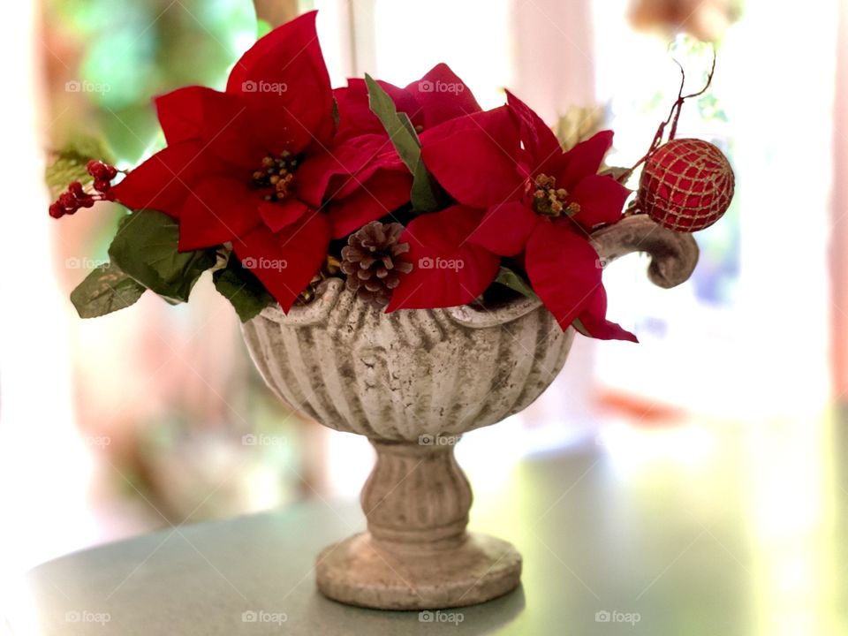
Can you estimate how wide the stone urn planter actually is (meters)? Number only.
0.313
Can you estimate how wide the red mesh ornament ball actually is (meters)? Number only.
0.061
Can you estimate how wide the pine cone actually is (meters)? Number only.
0.046
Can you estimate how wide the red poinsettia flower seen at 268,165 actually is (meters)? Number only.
0.160
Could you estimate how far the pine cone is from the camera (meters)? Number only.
1.031
